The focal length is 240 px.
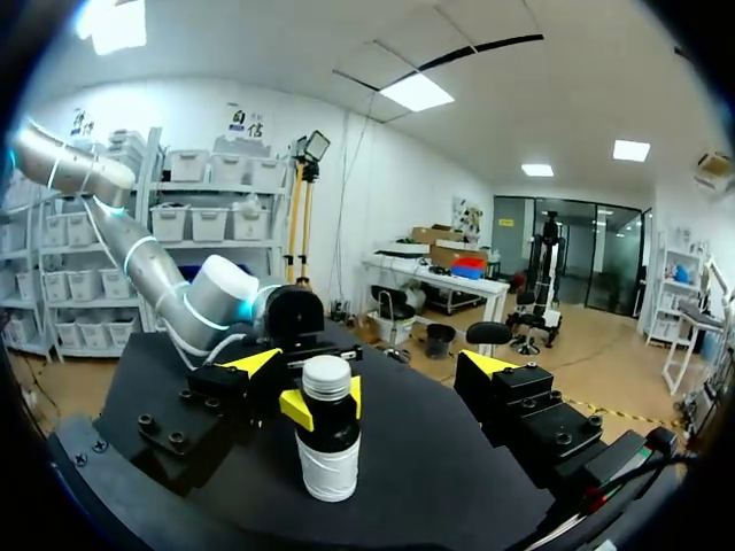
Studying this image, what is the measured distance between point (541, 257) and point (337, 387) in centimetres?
291.3

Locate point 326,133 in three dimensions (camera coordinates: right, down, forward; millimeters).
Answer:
(-503, -1500, 2211)

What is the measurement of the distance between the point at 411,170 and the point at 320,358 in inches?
128.73

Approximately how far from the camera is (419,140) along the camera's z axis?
120.08 inches

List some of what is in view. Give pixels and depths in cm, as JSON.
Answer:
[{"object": "bottle", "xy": [327, 447], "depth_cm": 16.8}]

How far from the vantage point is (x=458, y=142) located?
2.943 m

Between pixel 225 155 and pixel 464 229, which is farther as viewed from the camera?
pixel 464 229

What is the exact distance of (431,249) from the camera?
2.910 m

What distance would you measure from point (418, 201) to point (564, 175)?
9.042 feet

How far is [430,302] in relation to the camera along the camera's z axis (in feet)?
10.558

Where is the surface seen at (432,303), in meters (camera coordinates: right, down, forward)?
(0.786, 0.379, 3.206)

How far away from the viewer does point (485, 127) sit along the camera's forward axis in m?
2.356

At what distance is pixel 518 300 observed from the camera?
221.3 centimetres

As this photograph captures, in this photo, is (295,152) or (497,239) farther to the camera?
(497,239)

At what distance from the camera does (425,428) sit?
1.123 ft

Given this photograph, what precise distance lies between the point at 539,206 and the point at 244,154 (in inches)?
198.99

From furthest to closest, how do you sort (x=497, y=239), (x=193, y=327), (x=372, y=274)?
(x=497, y=239) > (x=372, y=274) > (x=193, y=327)

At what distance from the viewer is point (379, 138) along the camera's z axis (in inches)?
103.43
